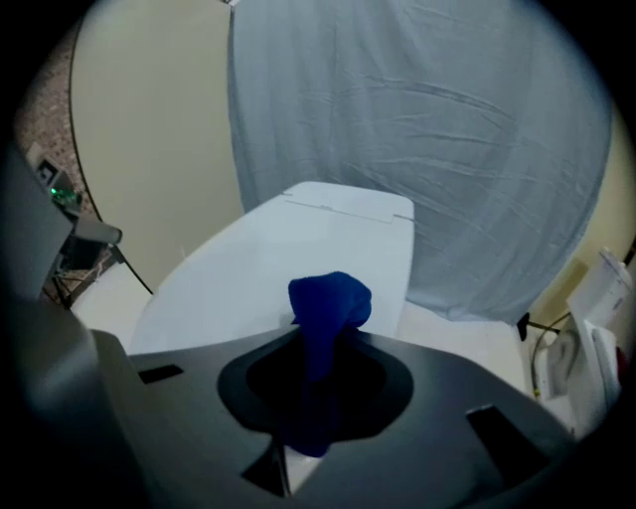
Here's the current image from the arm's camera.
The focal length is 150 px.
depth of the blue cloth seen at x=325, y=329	4 inches.
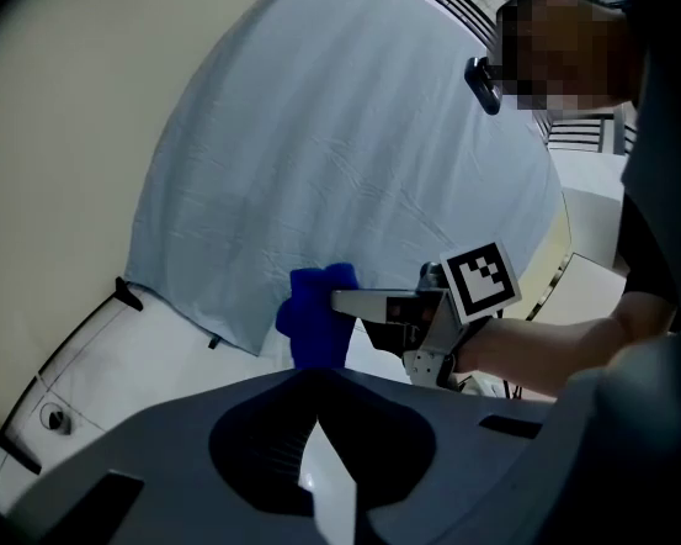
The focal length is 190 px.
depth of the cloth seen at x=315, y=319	9 inches.
